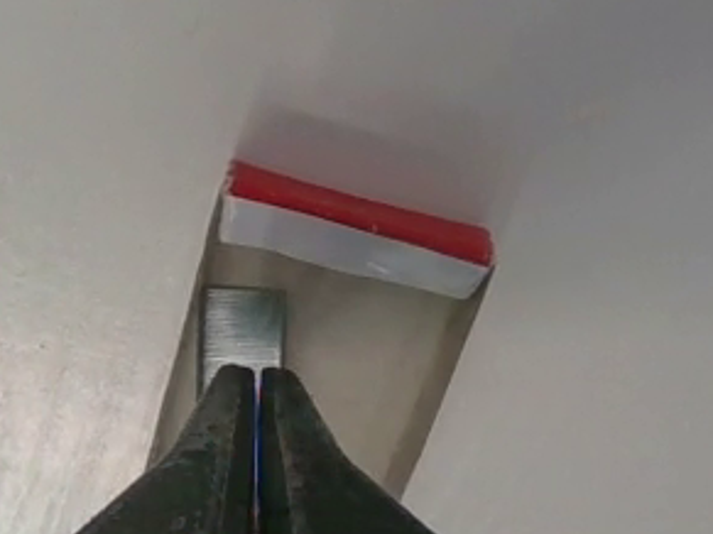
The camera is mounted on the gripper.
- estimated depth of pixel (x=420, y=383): 16 centimeters.
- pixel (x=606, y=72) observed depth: 14 centimeters.
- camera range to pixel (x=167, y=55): 14 centimeters.
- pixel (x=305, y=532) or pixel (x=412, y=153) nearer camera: Pixel (x=305, y=532).
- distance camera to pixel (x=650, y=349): 16 centimeters.
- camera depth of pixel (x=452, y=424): 17 centimeters.
